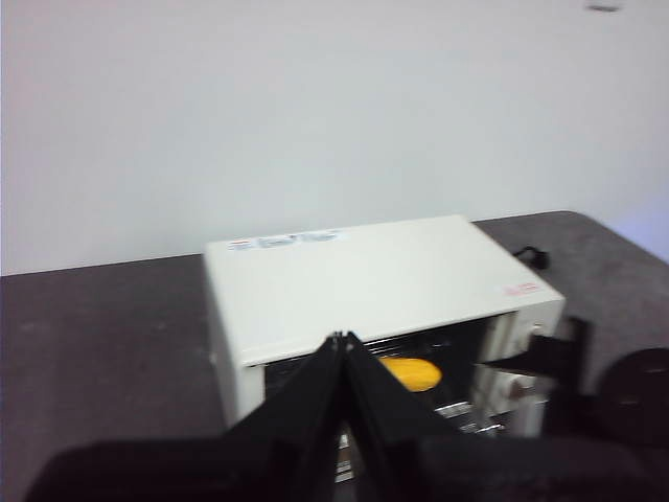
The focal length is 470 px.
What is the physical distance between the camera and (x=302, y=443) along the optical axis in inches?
2.97

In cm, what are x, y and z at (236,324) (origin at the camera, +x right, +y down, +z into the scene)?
(-9.9, 6.8, 44.3)

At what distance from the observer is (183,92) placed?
0.742m

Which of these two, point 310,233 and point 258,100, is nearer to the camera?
point 310,233

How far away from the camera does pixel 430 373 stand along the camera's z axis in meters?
0.533

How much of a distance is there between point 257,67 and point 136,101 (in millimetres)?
194

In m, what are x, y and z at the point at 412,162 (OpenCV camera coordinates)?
(0.143, -0.182, 0.968)

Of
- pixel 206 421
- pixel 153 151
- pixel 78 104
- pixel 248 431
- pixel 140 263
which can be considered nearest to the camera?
pixel 248 431

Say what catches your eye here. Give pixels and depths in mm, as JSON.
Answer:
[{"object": "corn", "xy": [411, 372], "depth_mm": 526}, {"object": "oven", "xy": [366, 272], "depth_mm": 532}]

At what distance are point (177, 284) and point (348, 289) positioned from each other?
16.06 inches

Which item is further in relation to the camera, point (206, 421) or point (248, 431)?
point (206, 421)

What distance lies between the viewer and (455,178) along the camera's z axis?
103.0cm

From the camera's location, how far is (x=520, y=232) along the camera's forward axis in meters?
1.066

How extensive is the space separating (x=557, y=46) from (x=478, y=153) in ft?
0.817

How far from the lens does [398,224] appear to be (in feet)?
2.097

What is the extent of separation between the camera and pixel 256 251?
55.4 cm

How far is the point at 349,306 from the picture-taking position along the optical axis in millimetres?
476

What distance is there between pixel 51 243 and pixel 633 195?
135.3cm
